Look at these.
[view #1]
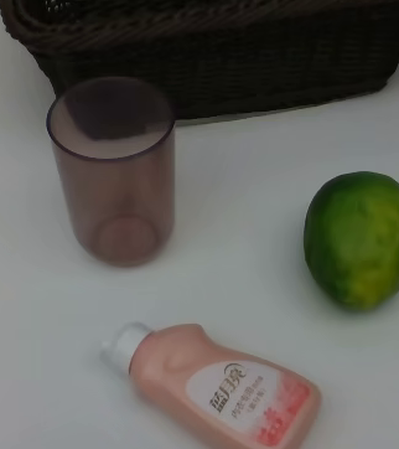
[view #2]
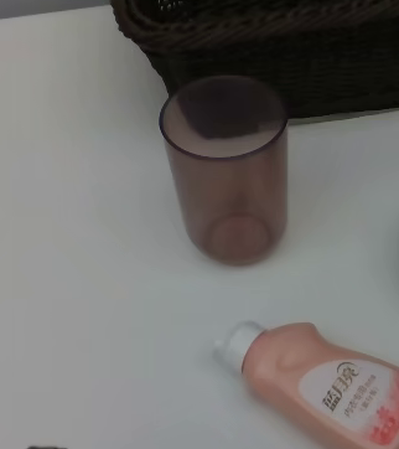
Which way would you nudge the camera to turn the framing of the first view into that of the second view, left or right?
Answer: left
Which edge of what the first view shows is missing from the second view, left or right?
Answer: right
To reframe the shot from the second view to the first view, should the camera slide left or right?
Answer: right
